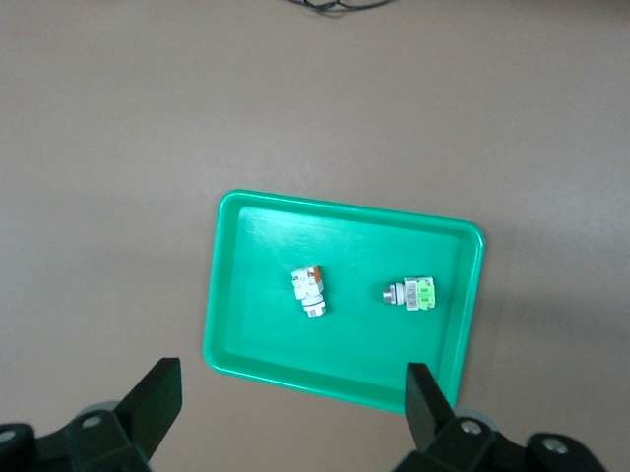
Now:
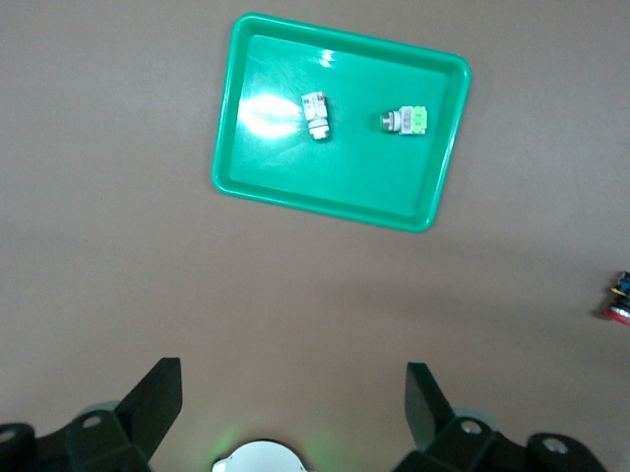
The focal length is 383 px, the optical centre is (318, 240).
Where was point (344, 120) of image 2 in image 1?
[343, 290]
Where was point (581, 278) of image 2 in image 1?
out of view
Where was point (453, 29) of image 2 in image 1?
[460, 187]
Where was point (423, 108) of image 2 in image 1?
[430, 281]
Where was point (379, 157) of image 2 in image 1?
[386, 330]
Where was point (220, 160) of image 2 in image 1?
[211, 337]
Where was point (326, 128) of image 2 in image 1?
[321, 304]
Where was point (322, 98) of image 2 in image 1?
[314, 274]
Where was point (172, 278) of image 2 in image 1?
[168, 456]
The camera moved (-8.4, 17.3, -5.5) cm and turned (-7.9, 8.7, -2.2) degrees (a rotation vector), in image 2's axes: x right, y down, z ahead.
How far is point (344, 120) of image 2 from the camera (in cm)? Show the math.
Same point in image 1: (343, 290)
Lens distortion: small
Without the rotation = (343, 290) rotated by (7.9, -8.7, 2.2) degrees = (284, 237)
Shift in y = 237 − 120 = 117 px
Pixels from centre = 237 − 240 = -3 px
Depth = (focal length × move down − pixels from centre × move ahead) ÷ shift = (383 × 17.3 − (-3) × (-5.5)) ÷ 117 = (6625.9 − 16.5) ÷ 117 = 6609.4 ÷ 117 = 56.5 cm
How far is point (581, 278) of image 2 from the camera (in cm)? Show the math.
Same point in image 1: out of view, so can't triangulate
Depth by eye ≈ 60.2 cm
